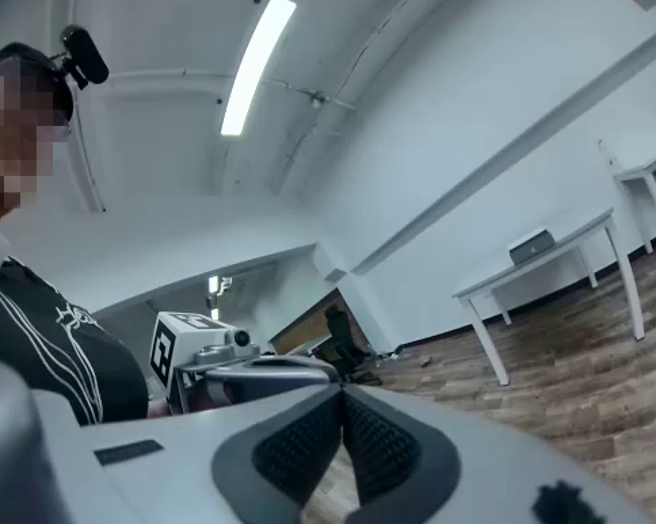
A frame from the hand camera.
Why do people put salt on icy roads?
Salt lowers the freezing point of water, which helps the ice melt.
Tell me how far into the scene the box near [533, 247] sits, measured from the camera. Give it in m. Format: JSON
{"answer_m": 0.71}
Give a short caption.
Gripper's view of a tilted white room
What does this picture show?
A tilted wide-angle view past a gripper's jaws shows a person in a dark top with a head-mounted device, in a white-walled room with a white table and wood-look floor.
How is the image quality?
Slightly soft, with wide-angle distortion and a bright ceiling light.
